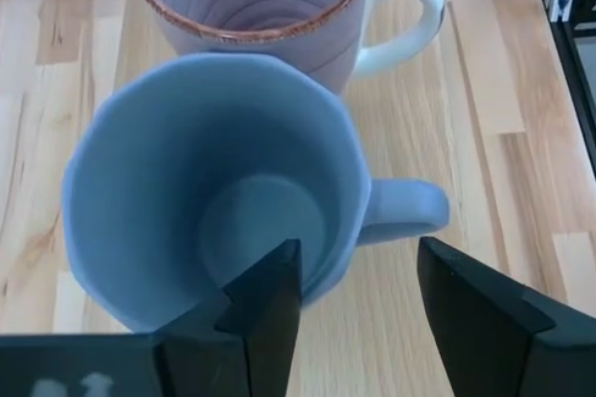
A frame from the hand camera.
Distance from the fingertips to the handle at (409,209): two centimetres.
